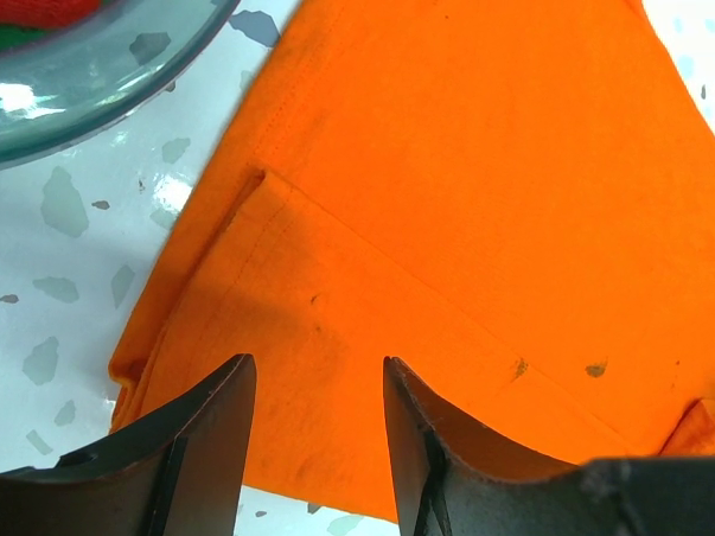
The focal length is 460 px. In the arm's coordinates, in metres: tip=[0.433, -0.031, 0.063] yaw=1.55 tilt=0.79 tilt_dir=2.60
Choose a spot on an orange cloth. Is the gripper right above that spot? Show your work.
Orange cloth: pixel (479, 178)
Where the gripper would land: (268, 328)
Offset right in the image ≈ 0.111 m
Offset up in the image ≈ 0.063 m
Image right, in the arm's axes = (cos(yaw), sin(yaw)) = (cos(1.55), sin(1.55)) = (0.021, 1.000)
Image up, in the arm's axes = (-sin(yaw), cos(yaw)) = (-1.000, 0.021)
Move = offset right × image right + offset up × image up = 0.111 × (0.021, 1.000) + 0.063 × (-1.000, 0.021) = (-0.061, 0.112) m
New position = tip + move = (0.433, -0.031) + (-0.061, 0.112) = (0.372, 0.081) m
Length of the move = √((-0.061)² + 0.112²) = 0.128 m
Lined up (within 0.02 m)? 0.128 ≥ 0.02, so no
